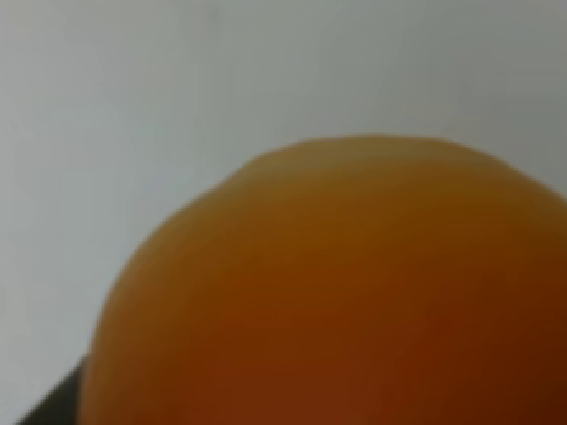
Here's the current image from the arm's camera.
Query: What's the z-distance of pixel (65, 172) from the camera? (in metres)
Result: Somewhere near 0.202 metres.
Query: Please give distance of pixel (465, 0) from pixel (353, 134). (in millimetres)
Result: Roughly 34 millimetres in a straight line.
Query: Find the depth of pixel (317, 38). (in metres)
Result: Maybe 0.195 metres.
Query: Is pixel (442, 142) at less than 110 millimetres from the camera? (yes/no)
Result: no
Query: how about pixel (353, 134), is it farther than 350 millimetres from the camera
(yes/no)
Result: no
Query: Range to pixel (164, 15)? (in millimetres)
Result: 195 millimetres from the camera.
